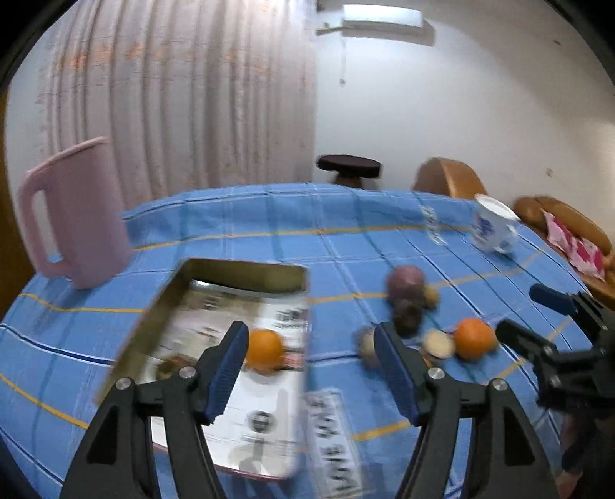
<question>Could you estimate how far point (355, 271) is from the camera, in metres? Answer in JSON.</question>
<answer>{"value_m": 0.316}</answer>
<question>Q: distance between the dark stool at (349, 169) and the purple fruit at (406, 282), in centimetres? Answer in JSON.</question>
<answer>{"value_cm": 195.3}</answer>
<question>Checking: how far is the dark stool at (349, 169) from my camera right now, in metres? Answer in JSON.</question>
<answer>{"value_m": 1.970}</answer>
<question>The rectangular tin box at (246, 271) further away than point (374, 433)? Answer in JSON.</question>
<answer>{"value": true}</answer>
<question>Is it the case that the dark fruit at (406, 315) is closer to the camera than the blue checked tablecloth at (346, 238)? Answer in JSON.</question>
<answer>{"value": true}</answer>
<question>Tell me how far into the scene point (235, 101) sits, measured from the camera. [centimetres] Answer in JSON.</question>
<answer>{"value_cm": 114.4}</answer>
